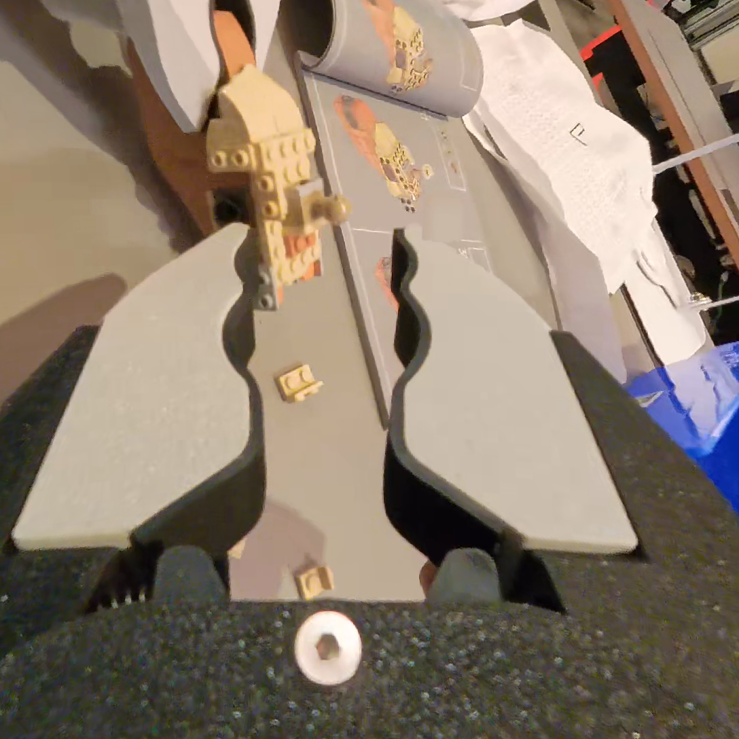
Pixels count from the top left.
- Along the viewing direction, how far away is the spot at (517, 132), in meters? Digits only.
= 0.378
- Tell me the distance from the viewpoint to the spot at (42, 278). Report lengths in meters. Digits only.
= 0.160
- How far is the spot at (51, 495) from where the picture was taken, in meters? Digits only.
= 0.067
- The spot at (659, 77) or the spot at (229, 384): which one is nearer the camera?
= spot at (229, 384)
